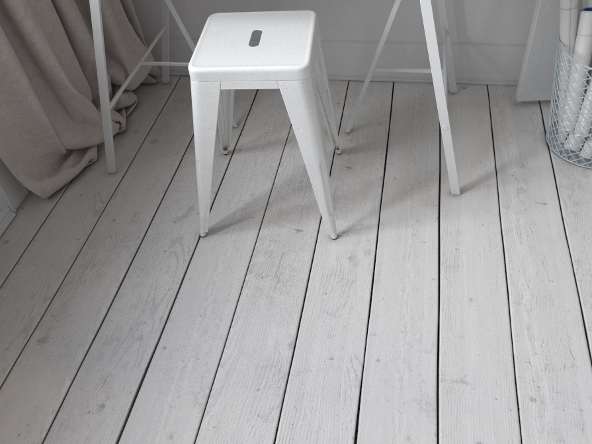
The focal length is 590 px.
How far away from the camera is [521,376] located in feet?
4.44

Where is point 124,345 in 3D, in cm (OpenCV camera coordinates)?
(-44, 31, 149)

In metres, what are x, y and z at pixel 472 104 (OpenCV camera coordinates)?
(0.64, -0.43, 2.12)

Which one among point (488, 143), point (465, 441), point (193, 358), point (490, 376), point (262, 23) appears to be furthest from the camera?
point (488, 143)

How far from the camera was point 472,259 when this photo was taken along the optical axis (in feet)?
5.28

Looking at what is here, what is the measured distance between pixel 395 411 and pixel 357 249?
50 cm

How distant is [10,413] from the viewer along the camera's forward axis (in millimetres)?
1377

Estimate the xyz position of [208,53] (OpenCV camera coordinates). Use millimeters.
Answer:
(-218, -416, 1449)

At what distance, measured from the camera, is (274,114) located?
217 centimetres

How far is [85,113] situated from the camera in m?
1.92

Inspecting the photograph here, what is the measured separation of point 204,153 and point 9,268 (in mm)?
692

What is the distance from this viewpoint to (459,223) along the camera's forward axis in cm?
171

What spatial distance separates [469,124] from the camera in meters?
2.04

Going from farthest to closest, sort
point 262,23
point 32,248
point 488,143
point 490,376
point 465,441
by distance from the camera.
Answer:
point 488,143
point 32,248
point 262,23
point 490,376
point 465,441

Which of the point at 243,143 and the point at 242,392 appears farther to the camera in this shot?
the point at 243,143

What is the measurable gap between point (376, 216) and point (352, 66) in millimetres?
775

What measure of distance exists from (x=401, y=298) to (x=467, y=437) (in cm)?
39

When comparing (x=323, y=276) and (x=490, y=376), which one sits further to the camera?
(x=323, y=276)

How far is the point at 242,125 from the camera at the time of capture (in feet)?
7.00

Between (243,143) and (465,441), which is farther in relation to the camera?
(243,143)

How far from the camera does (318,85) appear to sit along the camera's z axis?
5.83 feet

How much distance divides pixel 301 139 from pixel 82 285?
74 cm

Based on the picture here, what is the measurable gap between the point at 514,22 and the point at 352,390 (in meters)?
1.42
